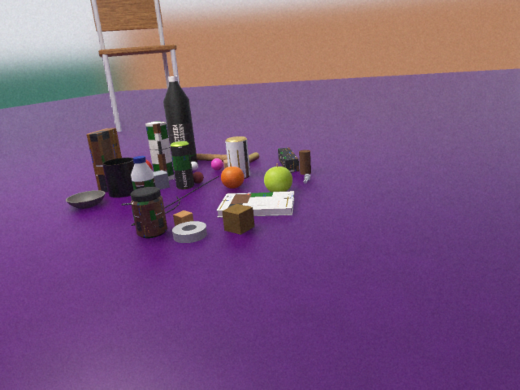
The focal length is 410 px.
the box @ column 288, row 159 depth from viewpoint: 1.3 meters.
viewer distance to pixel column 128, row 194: 1.2 meters.
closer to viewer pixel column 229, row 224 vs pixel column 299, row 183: Pixel column 229, row 224.
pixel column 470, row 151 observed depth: 1.3 meters.
